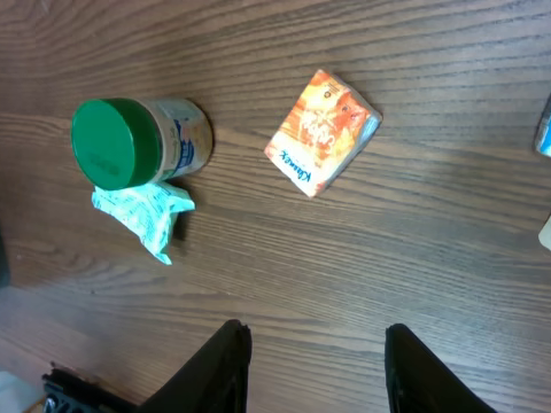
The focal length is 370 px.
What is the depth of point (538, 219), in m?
0.240
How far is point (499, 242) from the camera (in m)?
0.253
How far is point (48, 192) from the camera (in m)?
0.443
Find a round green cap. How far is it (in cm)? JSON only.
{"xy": [116, 138], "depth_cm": 25.7}
